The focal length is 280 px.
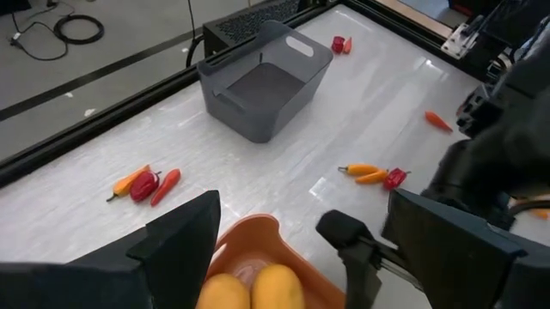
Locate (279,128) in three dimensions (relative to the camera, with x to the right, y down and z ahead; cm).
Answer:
(0.4, -4.5, 43.2)

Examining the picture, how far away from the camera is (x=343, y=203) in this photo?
391 millimetres

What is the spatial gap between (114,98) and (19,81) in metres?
0.515

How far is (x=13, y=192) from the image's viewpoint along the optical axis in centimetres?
32.6

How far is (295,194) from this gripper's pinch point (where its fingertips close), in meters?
0.279

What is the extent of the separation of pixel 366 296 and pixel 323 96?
1.201 ft

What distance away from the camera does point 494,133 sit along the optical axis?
0.196 m

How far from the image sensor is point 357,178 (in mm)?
420

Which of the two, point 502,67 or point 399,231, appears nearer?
point 399,231

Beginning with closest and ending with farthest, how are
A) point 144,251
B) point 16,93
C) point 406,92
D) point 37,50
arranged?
1. point 144,251
2. point 406,92
3. point 16,93
4. point 37,50

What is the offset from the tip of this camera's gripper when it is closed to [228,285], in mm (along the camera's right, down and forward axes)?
(-57, 104, 156)

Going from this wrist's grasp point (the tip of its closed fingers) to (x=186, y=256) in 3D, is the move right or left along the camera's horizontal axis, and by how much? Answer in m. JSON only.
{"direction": "left", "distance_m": 0.036}

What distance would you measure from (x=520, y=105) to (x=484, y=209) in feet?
0.266

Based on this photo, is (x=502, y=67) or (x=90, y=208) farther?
(x=502, y=67)

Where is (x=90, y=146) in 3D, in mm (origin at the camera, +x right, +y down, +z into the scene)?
(-255, -15, 377)

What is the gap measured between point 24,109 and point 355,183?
177.0 centimetres

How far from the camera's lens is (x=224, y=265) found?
0.299 m

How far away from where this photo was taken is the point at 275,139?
17.19 inches

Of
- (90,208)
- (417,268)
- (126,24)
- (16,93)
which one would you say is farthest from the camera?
(126,24)

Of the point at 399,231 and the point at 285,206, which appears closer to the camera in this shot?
the point at 399,231

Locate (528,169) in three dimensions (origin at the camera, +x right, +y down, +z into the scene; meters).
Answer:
(0.151, 0.007, 0.165)

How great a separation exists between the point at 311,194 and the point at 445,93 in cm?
40.3

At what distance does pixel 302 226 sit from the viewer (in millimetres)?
362

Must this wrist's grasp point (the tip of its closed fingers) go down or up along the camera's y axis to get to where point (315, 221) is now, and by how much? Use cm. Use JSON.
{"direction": "down", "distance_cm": 6.5}

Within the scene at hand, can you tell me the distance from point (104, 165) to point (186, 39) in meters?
1.875

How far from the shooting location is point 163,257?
67mm

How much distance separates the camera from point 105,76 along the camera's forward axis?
5.408ft
